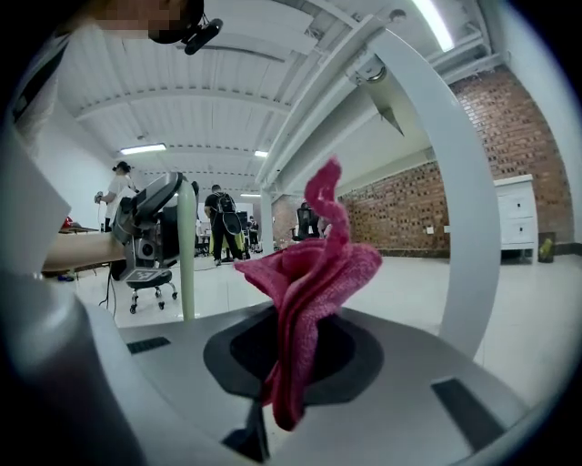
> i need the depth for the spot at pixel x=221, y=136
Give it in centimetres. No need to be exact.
around 259 cm
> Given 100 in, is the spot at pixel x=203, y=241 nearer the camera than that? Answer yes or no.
no
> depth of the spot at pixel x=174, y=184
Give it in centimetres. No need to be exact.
around 13 cm
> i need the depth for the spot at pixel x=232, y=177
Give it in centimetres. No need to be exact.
around 474 cm
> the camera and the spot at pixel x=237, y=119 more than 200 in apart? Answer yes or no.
no
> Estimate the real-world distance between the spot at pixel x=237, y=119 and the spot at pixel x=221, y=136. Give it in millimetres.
around 672 mm
